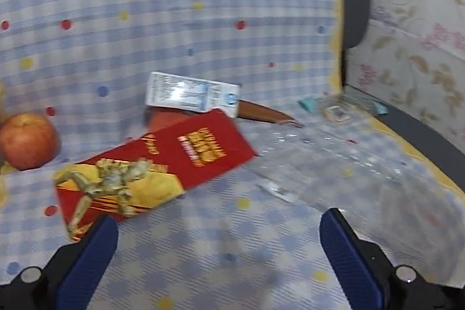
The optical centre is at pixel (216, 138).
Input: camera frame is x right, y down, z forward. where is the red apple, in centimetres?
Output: -23.0, 0.0, 29.4
